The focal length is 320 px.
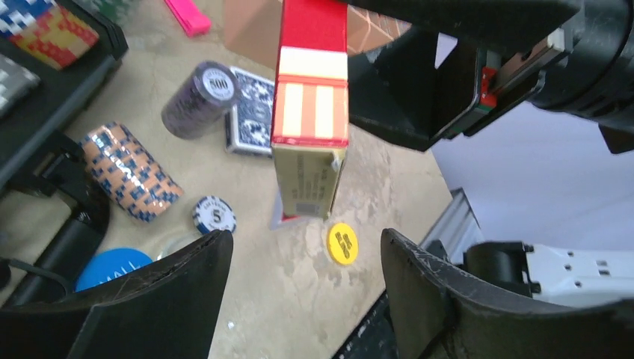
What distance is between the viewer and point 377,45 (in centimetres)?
46.4

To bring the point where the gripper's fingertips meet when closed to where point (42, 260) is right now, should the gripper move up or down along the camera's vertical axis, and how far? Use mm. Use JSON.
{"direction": "down", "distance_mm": 20}

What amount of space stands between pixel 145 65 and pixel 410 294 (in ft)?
0.971

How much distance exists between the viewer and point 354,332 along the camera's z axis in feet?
1.199

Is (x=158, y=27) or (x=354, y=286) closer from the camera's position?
(x=158, y=27)

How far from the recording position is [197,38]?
0.333 m

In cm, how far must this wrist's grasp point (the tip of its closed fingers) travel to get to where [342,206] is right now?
27.1

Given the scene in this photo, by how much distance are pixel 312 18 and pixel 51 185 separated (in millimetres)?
178

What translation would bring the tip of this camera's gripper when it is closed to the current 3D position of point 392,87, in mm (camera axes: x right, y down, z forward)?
(47, -78, 29)

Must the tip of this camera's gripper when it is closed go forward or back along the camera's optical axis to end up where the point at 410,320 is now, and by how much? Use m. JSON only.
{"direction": "back", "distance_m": 0.048}

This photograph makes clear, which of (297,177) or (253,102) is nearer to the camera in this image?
(297,177)

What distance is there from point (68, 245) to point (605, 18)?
0.986ft

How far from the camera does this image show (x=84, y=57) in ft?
0.664

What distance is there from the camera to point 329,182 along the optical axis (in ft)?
0.332

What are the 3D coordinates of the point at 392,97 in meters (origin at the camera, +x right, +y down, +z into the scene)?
(0.039, -0.047, 0.176)

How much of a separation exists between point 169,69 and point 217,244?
0.241 m

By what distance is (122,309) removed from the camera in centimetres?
6.6

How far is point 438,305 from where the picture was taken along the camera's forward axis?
0.251 feet

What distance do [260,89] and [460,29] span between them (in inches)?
10.76

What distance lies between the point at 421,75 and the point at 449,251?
0.461 metres

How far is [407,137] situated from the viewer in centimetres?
17.7

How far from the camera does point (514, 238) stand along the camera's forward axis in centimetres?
66.1

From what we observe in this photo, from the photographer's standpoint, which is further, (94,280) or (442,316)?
(94,280)

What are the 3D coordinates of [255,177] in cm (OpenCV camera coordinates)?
(-6.9, -0.5, 33.3)

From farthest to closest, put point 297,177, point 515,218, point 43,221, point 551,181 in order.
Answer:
point 515,218 > point 551,181 > point 43,221 > point 297,177

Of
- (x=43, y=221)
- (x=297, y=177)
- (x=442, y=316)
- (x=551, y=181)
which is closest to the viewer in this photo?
(x=442, y=316)

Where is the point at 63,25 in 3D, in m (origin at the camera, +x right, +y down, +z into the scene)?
(-0.152, -0.092, 0.187)
